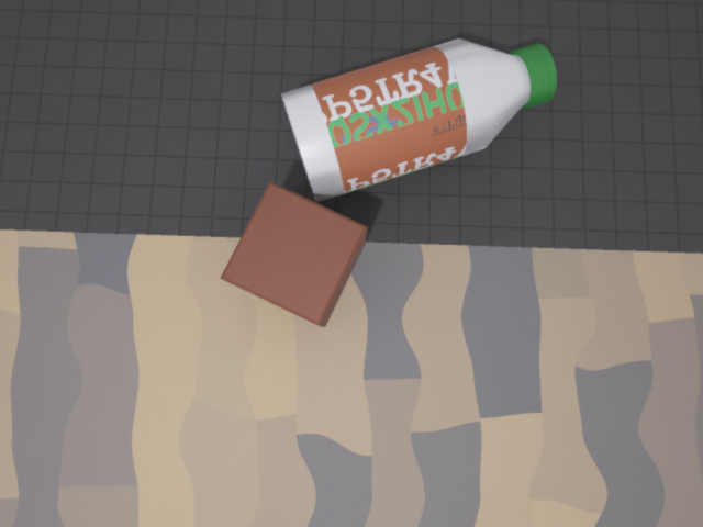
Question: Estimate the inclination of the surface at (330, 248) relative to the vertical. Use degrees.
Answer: Approximately 90 degrees.

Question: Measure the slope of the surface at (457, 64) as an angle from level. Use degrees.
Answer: Approximately 12 degrees.

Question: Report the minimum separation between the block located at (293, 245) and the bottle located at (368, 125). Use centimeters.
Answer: Approximately 0.5 centimetres.

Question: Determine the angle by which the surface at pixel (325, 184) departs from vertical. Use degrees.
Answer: Approximately 24 degrees.

